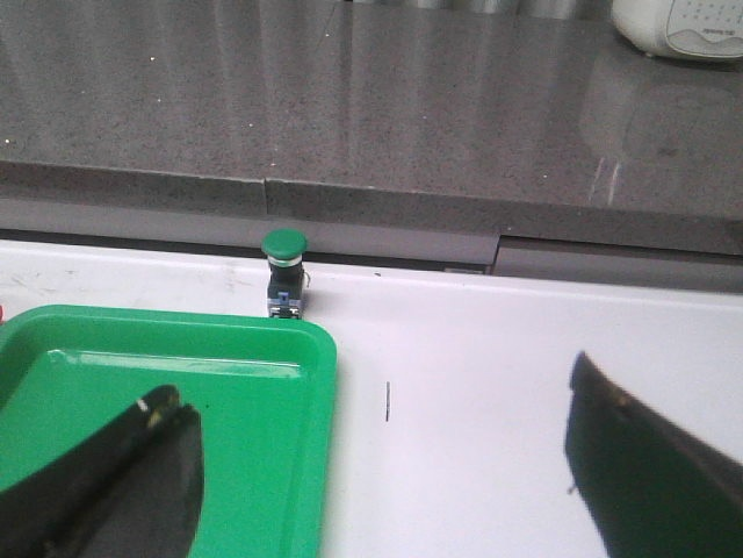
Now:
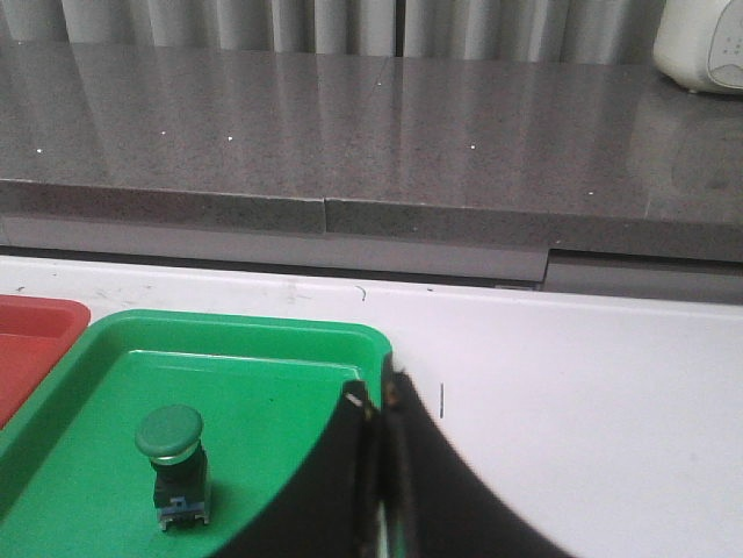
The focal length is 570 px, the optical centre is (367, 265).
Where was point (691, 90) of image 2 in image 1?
[647, 53]
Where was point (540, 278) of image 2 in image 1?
[490, 261]
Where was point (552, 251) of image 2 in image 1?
[503, 237]
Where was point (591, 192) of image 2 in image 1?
[545, 175]
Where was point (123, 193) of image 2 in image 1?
[35, 168]
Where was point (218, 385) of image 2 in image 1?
[149, 390]
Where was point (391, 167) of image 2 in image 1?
[338, 141]
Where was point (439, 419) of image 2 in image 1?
[384, 423]
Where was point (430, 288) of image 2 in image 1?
[377, 272]
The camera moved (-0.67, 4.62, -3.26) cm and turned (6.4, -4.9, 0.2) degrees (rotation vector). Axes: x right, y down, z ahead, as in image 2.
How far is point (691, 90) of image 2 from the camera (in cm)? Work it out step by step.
Match in image 1: (647, 53)
Lens distortion: small
Corrected for the turn = (647, 53) rotated by (-6.4, 4.9, -0.2) degrees = (698, 114)
Shift in y = 114 - 90 = 24 px
Pixels from centre = 114 - 265 = -151 px
Depth = (focal length * move down - pixels from centre * move ahead) / shift = (570 * 4.62 - (-151) * (-3.26)) / 24 = (2633.4 - 492.26) / 24 = 2141.14 / 24 = 89.2 cm
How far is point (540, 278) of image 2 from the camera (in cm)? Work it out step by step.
Match in image 1: (490, 261)
Lens distortion: small
Corrected for the turn = (490, 261) rotated by (-6.4, 4.9, -0.2) degrees = (543, 325)
Shift in y = 325 - 278 = 47 px
Pixels from centre = 325 - 265 = 60 px
Depth = (focal length * move down - pixels from centre * move ahead) / shift = (570 * 4.62 - 60 * (-3.26)) / 47 = (2633.4 - (-195.6)) / 47 = 2829 / 47 = 60.2 cm
